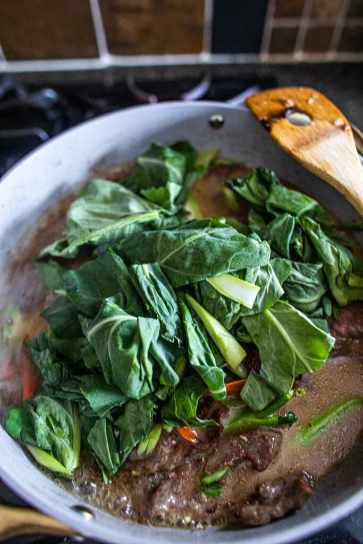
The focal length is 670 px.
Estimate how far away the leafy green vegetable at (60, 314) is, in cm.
51.0
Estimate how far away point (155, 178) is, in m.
0.573
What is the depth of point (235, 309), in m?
0.477
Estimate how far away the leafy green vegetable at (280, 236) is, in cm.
50.9
